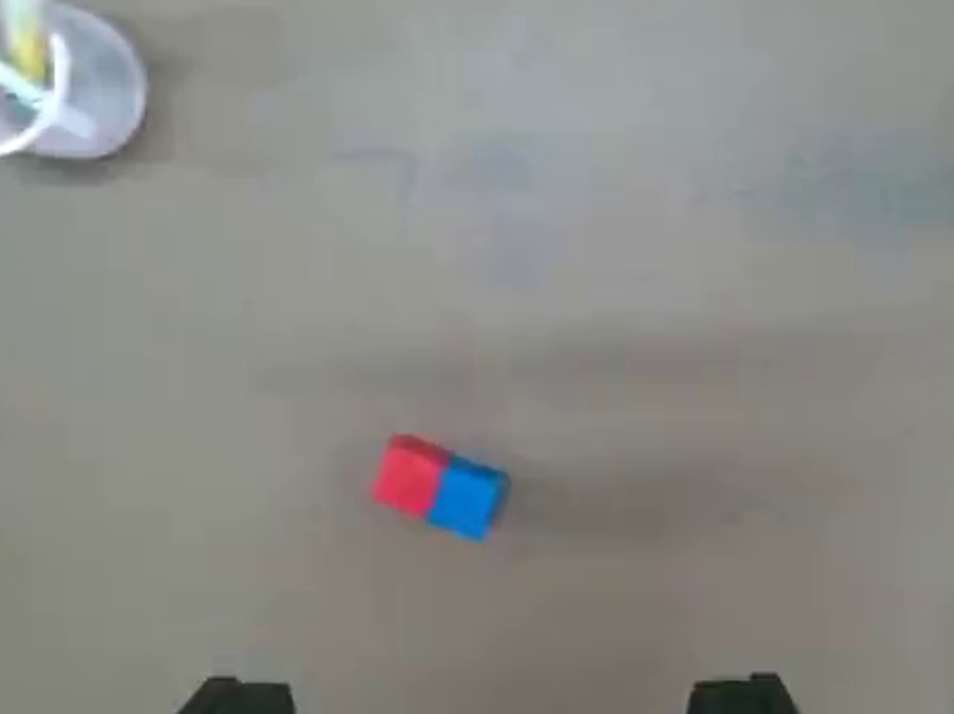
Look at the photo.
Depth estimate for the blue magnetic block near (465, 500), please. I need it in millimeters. 540 millimeters.
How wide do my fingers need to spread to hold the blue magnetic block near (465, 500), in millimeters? 36 millimeters.
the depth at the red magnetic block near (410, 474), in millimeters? 539 millimeters.
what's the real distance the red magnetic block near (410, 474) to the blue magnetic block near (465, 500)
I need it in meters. 0.035 meters.
